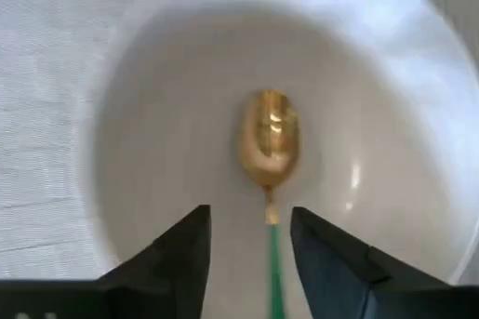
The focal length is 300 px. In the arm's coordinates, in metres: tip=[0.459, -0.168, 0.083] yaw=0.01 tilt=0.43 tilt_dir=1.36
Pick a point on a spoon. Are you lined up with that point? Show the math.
Spoon: pixel (270, 177)
Spot straight below the gripper: (236, 212)
Offset right in the image ~ 0.016 m
Offset up in the image ~ 0.019 m
Image right, in the arm's axes = (cos(yaw), sin(yaw)) = (cos(0.01), sin(0.01)) = (1.000, 0.010)
Image up, in the arm's axes = (-sin(yaw), cos(yaw)) = (-0.010, 1.000)
Move = offset right * image right + offset up * image up = 0.016 * (1.000, 0.010) + 0.019 * (-0.010, 1.000) = (0.016, 0.019) m
Goal = tip + move = (0.459, -0.168) + (0.016, 0.019) = (0.475, -0.149) m
Distance to move = sqrt(0.016**2 + 0.019**2) = 0.025 m
Lined up (within 0.02 m)? 0.025 >= 0.02, so no
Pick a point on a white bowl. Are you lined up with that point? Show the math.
White bowl: pixel (153, 112)
Spot straight below the gripper: (236, 212)
Offset right in the image ~ -0.047 m
Offset up in the image ~ 0.055 m
Image right, in the arm's axes = (cos(yaw), sin(yaw)) = (cos(0.01), sin(0.01)) = (1.000, 0.010)
Image up, in the arm's axes = (-sin(yaw), cos(yaw)) = (-0.010, 1.000)
Move = offset right * image right + offset up * image up = -0.047 * (1.000, 0.010) + 0.055 * (-0.010, 1.000) = (-0.048, 0.055) m
Goal = tip + move = (0.459, -0.168) + (-0.048, 0.055) = (0.411, -0.113) m
Distance to move = sqrt((-0.048)**2 + 0.055**2) = 0.073 m
Lined up (within 0.02 m)? 0.073 >= 0.02, so no
